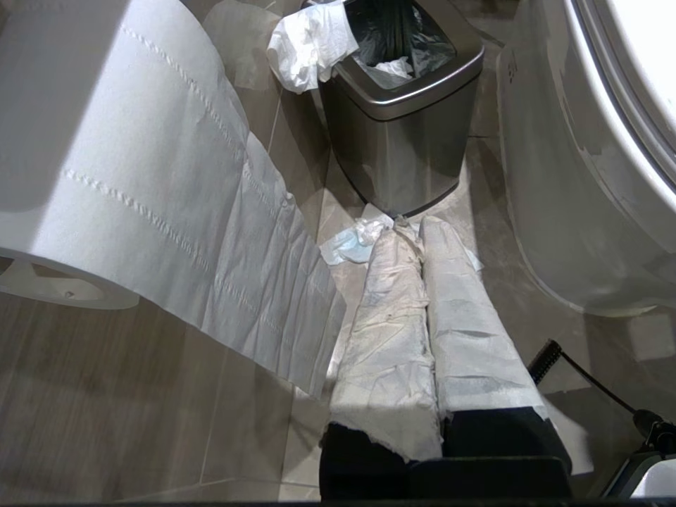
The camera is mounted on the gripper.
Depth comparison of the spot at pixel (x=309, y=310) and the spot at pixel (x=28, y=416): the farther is the spot at pixel (x=309, y=310).
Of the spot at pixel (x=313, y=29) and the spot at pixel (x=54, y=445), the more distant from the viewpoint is the spot at pixel (x=313, y=29).
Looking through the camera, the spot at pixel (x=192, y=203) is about 7.3 in away.
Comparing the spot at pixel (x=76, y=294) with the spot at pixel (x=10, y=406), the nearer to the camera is the spot at pixel (x=76, y=294).
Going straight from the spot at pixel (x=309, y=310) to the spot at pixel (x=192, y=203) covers 7.5 in.
